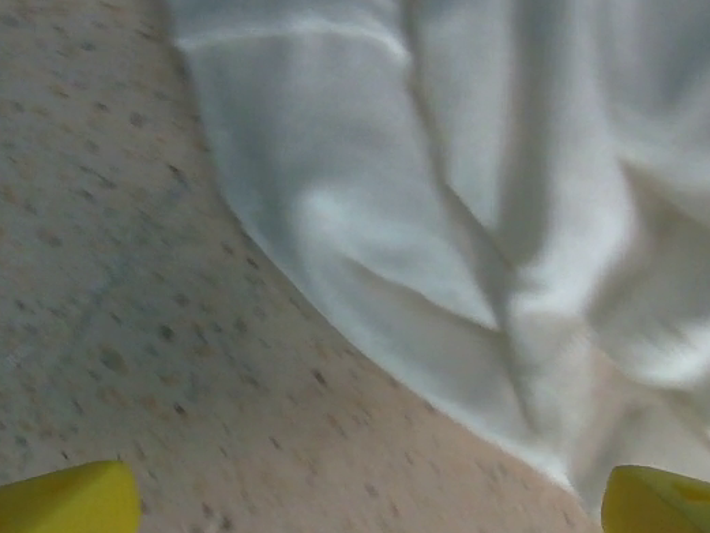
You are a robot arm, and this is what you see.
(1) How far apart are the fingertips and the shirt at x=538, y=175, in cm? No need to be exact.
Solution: My estimate: 8cm.
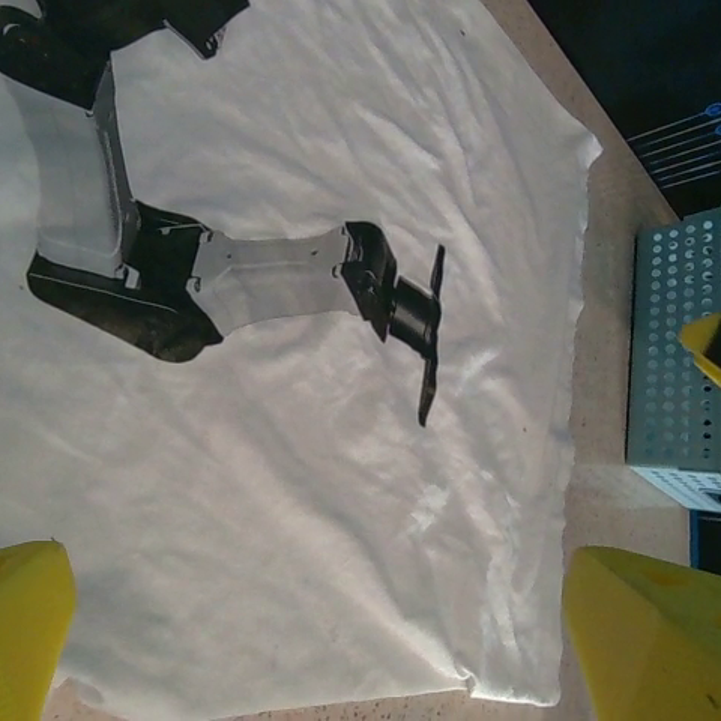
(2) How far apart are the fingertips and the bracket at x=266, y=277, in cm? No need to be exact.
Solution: My estimate: 20cm.
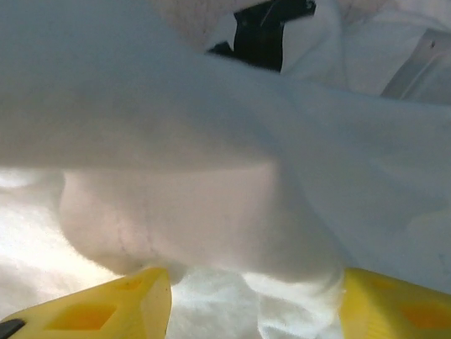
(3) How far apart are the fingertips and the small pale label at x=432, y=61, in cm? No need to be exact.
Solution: My estimate: 17cm.
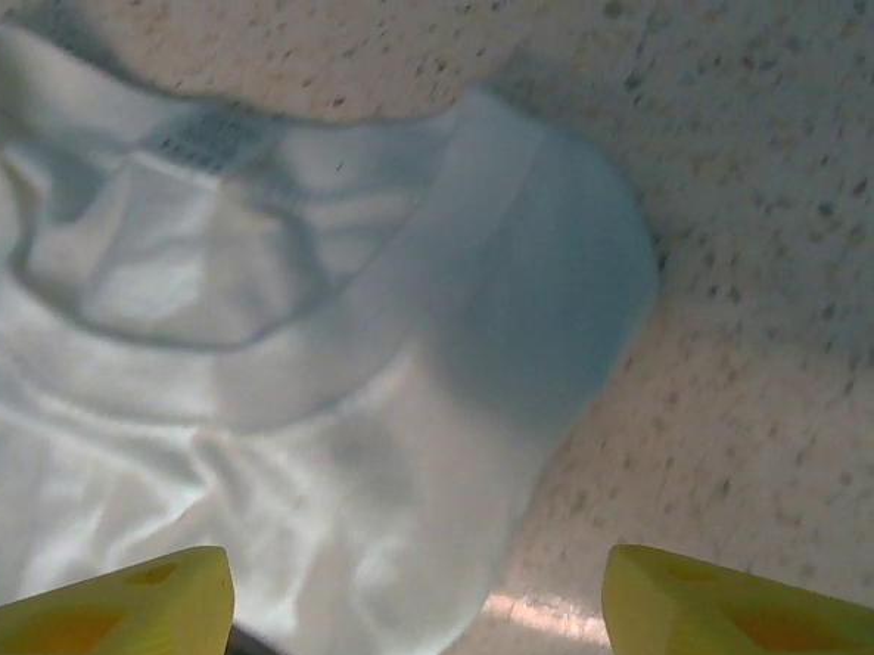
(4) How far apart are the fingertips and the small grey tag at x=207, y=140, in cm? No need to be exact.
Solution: My estimate: 14cm.
